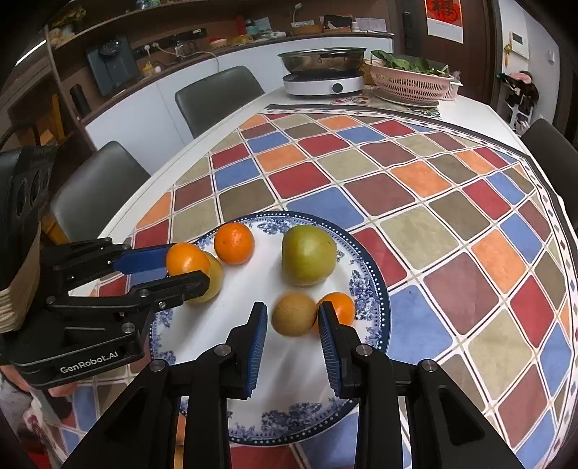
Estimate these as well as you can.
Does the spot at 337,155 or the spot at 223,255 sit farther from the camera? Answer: the spot at 337,155
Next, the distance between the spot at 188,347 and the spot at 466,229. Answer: 0.309 meters
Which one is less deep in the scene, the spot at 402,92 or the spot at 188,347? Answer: the spot at 188,347
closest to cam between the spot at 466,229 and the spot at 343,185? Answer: the spot at 466,229
